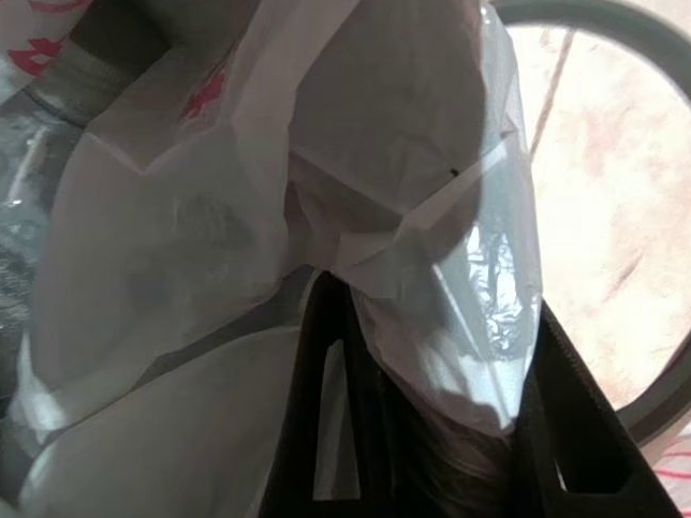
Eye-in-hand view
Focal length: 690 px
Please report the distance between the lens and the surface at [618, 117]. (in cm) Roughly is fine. Looks like 34 centimeters.
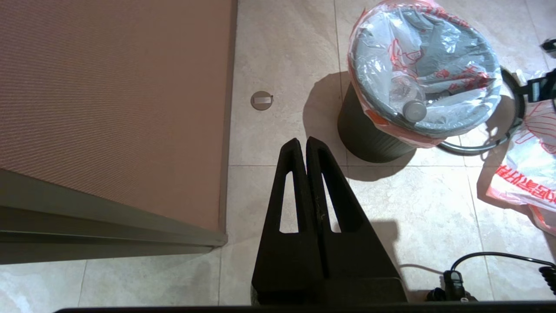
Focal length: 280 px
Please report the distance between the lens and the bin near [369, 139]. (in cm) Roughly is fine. Looks like 61 centimeters.
